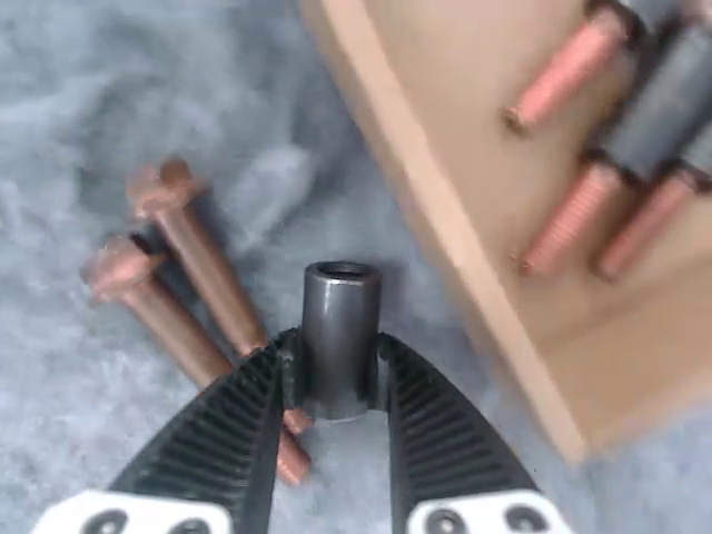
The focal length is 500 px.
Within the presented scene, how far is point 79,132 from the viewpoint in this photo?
118 millimetres

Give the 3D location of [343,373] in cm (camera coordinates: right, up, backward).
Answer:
(-0.1, -2.6, -11.9)

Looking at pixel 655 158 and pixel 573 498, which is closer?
pixel 655 158

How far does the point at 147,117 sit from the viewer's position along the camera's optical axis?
120 millimetres

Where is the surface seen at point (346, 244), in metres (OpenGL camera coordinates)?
(-0.001, 0.005, -0.135)

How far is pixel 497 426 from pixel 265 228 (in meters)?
0.092

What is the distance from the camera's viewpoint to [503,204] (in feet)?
0.452

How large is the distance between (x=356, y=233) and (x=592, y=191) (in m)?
0.061

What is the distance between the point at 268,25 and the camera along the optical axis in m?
0.121

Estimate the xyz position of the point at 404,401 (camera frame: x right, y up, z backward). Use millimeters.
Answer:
(12, -29, -105)

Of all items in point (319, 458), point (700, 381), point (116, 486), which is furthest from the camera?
point (319, 458)

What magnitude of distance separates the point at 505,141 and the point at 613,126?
0.084 feet

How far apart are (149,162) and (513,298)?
0.103 m

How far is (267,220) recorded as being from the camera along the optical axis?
130 millimetres

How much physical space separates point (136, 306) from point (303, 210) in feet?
0.154

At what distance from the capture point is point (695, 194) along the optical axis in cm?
13.1

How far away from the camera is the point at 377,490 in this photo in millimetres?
150

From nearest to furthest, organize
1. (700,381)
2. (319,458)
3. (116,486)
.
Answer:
1. (116,486)
2. (700,381)
3. (319,458)

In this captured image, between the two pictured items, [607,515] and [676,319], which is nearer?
[676,319]

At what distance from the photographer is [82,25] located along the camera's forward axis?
114 mm

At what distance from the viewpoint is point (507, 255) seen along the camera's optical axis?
0.141 m

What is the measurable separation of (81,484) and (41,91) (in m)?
0.101

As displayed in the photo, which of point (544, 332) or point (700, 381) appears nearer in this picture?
point (700, 381)
